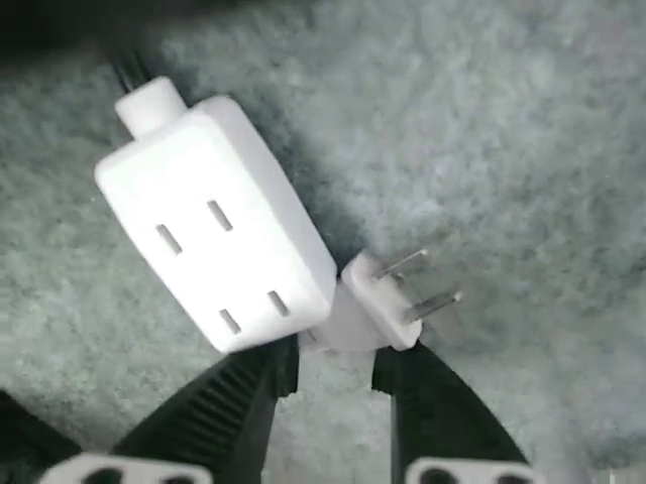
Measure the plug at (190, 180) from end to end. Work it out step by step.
Physical size: about 6.2 cm
Endpoints: (132, 92), (292, 333)
Apparent size = sqrt((292 - 132)^2 + (333 - 92)^2) = 289 px
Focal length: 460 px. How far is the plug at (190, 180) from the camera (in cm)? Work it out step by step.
Depth = focal length * physical size / apparent size = 460 * 6.2 / 289 = 9.9 cm
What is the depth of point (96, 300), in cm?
13.9
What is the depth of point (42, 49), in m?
0.095
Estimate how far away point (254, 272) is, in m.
0.100
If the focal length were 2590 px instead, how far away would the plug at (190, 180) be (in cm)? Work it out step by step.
Depth = focal length * physical size / apparent size = 2590 * 6.2 / 289 = 55.6 cm
